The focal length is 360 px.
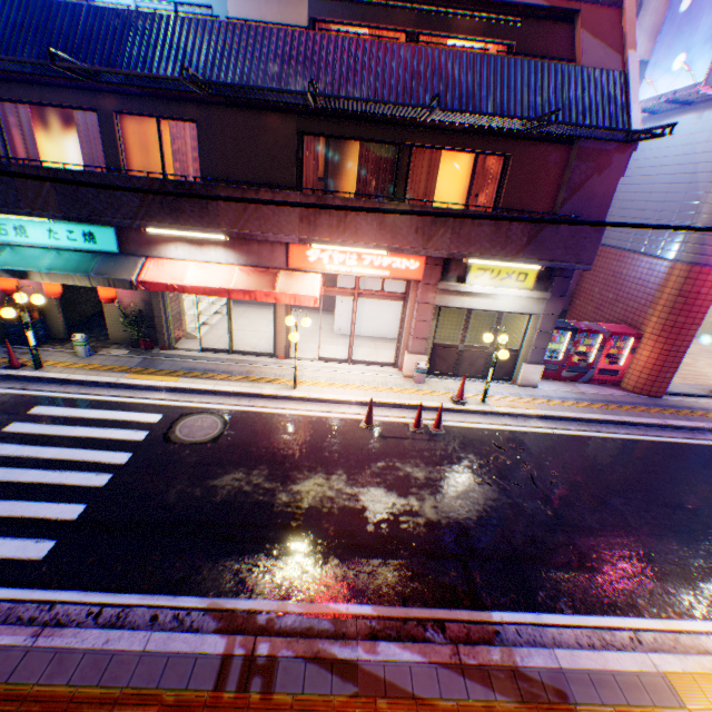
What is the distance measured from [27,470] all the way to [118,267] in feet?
19.1

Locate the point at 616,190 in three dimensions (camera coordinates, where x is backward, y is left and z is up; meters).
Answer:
(-13.92, -10.20, 6.46)

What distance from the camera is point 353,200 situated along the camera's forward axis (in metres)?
9.01

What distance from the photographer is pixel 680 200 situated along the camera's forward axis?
36.8ft

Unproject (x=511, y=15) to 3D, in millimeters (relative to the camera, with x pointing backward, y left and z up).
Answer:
(-9930, -4329, 9511)

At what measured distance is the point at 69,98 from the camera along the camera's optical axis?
30.0 feet

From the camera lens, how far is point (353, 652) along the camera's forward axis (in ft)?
15.6

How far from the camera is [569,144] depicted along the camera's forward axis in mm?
9656

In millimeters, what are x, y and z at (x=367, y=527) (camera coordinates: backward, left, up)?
(-6789, -223, -3278)

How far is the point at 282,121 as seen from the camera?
30.9ft

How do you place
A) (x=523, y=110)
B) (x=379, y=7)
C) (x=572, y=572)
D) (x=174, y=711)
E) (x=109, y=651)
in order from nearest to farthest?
(x=174, y=711), (x=109, y=651), (x=572, y=572), (x=523, y=110), (x=379, y=7)

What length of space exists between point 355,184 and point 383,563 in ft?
32.2

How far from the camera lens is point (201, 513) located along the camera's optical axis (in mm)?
6734

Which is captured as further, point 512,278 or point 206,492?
point 512,278

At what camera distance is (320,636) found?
16.6 ft

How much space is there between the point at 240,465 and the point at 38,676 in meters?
4.15

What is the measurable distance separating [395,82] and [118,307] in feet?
35.2

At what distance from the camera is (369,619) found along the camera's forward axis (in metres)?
5.33

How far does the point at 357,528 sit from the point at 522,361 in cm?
836

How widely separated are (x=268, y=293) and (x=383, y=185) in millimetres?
4583

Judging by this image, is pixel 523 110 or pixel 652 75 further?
pixel 652 75

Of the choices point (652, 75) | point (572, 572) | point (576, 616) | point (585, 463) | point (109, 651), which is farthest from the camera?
point (652, 75)

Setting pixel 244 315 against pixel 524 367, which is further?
pixel 244 315
